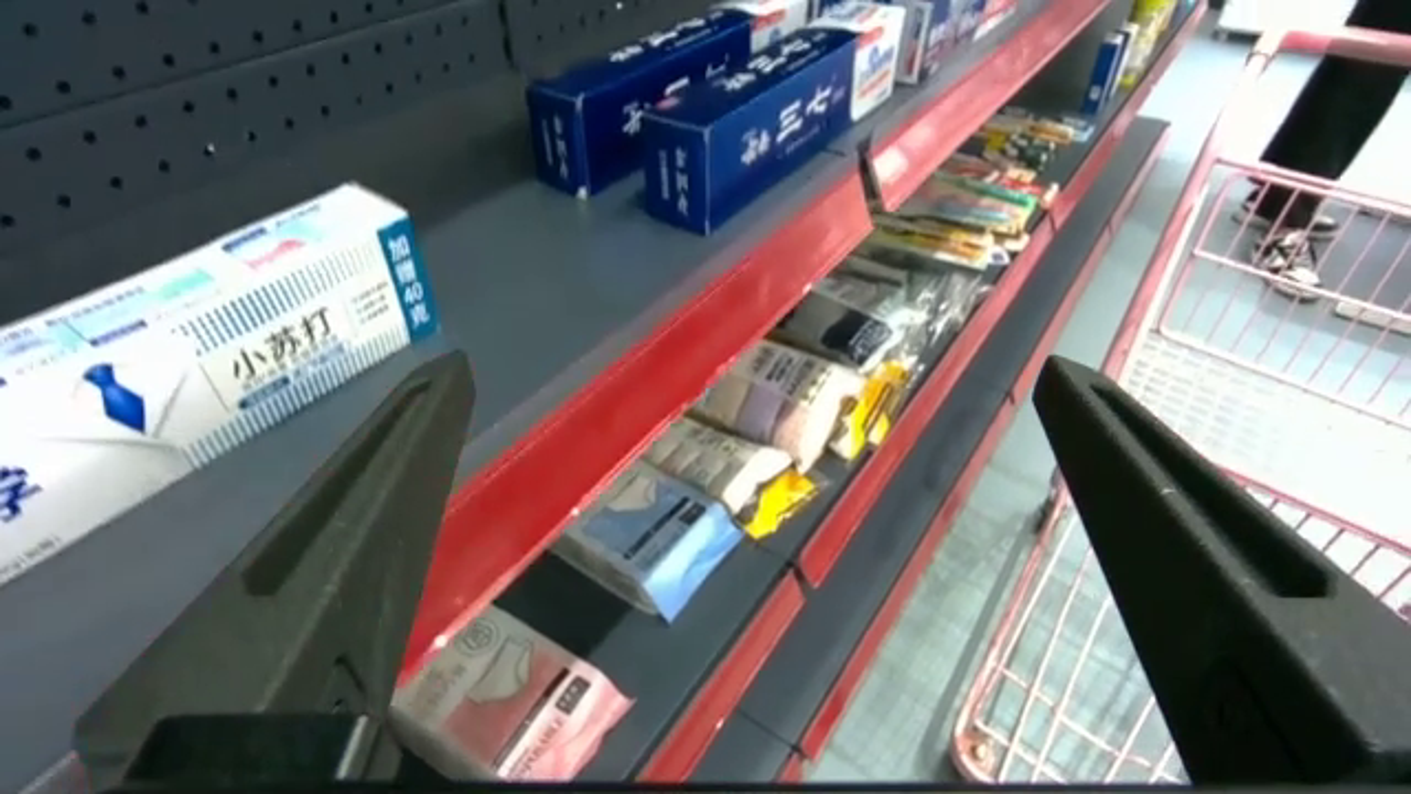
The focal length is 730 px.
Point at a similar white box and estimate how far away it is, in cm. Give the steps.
Location: (210, 342)
Edge pixels: (131, 275), (232, 446)
Size in pixels = sqrt((232 - 131)^2 + (446 - 275)^2) = 199 px
Actual size ≈ 6.6 cm
Depth = focal length * actual size / size in pixels = 730 * 6.6 / 199 = 24.2 cm
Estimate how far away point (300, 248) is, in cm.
25.7
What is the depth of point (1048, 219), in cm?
121.9
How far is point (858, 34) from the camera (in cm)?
42.4
